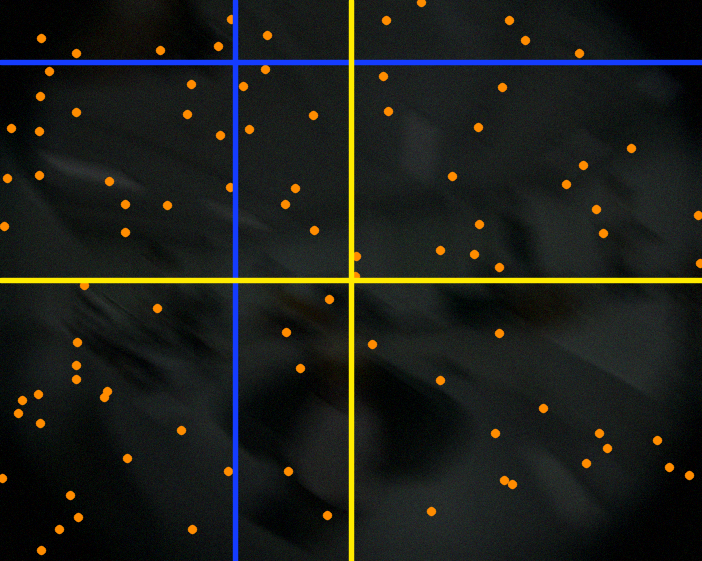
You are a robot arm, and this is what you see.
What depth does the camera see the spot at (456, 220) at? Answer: 3.12 metres
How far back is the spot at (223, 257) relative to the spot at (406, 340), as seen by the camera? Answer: 1.36 metres
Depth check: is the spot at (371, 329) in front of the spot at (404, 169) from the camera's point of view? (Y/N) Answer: N
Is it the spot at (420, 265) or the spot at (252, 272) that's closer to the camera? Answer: The spot at (420, 265)
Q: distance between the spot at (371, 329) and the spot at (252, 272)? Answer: 3.74 metres
